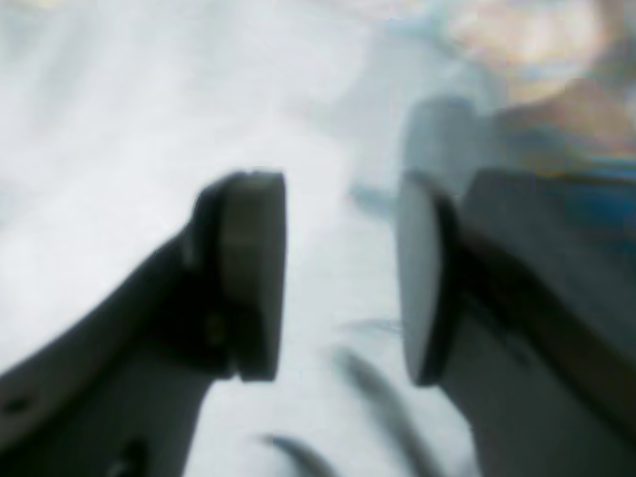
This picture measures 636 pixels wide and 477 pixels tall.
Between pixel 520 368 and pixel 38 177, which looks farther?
pixel 38 177

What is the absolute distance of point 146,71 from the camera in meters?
0.282

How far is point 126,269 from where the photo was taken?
283 mm

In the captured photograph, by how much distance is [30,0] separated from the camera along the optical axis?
1.095 ft

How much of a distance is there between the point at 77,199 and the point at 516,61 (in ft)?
0.825

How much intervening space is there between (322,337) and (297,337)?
1.3 cm

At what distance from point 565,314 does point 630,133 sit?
137 millimetres

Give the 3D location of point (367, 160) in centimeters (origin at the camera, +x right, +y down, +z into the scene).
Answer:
(2.2, -3.5, 22.1)

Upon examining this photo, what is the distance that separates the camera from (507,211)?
0.627ft

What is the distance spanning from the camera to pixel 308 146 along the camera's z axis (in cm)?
23.4

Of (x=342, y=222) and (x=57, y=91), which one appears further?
(x=57, y=91)

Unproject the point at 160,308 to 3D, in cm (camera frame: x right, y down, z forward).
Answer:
(-2.4, 1.1, 7.8)

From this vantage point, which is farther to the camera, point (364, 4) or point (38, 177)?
point (38, 177)

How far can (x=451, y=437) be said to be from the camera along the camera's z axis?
7.83 inches

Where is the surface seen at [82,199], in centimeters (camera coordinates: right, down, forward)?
(-14.0, -2.3, 30.1)

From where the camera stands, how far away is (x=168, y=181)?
272 mm

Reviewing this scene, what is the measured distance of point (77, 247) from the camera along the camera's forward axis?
0.987 feet

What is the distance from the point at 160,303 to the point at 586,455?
0.061m

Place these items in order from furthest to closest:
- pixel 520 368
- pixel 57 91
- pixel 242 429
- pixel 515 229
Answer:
pixel 57 91 → pixel 242 429 → pixel 515 229 → pixel 520 368

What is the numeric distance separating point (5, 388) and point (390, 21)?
0.206m

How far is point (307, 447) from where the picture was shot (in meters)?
0.228

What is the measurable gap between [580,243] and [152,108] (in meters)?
0.224

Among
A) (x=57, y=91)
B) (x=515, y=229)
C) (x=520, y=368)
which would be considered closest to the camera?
(x=520, y=368)
